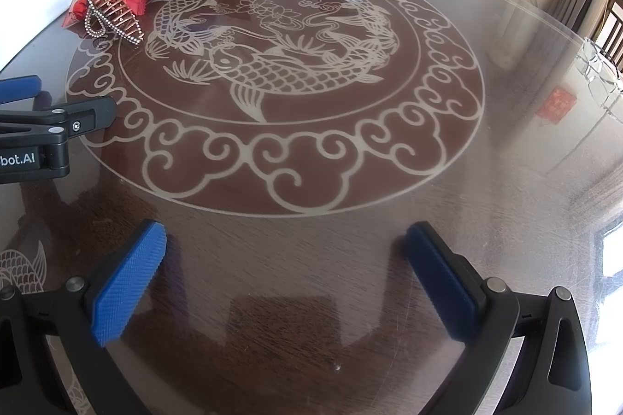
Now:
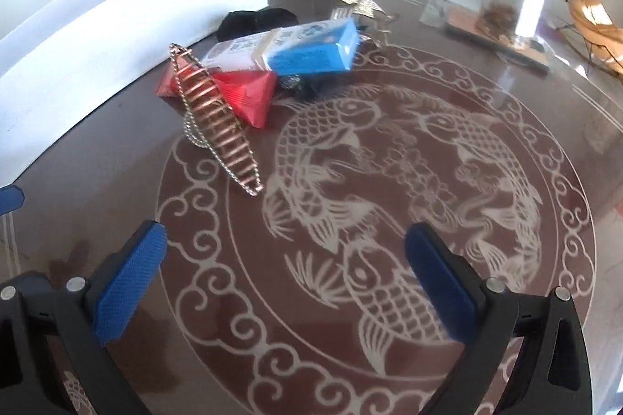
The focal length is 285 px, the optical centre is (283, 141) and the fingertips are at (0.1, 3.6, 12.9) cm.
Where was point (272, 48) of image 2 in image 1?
out of view
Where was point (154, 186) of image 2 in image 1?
[64, 71]
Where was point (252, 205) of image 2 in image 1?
[137, 50]
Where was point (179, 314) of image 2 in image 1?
[81, 132]
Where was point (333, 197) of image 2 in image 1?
[198, 30]
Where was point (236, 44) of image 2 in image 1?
out of view
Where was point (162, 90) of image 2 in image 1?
[67, 20]
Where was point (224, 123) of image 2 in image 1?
[112, 0]
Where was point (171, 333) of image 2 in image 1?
[76, 150]
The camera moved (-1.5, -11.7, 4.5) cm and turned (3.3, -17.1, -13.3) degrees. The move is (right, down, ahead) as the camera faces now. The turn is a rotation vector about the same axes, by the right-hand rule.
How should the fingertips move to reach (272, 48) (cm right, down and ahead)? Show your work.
Same point in image 1: out of view, so can't triangulate
Depth ≈ 20.3 cm
Right of the camera ≈ -0.8 cm
Down from the camera ≈ -6.9 cm
From the fingertips = (right, down, depth) − fingertips = (-0.8, -6.9, 20.3) − (0.1, 3.6, 12.9) = (-0.9, -10.5, 7.4) cm
Would the fingertips close on that exact spot? no
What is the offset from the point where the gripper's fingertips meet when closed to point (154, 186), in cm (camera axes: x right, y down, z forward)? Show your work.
Same point in image 1: (64, 71)
Lens distortion: too large to triangulate
Depth ≈ 19.1 cm
Right of the camera ≈ -9.4 cm
Down from the camera ≈ 3.3 cm
From the fingertips = (right, down, depth) − fingertips = (-9.4, 3.3, 19.1) − (0.1, 3.6, 12.9) = (-9.5, -0.3, 6.2) cm
Would the fingertips close on that exact spot? no
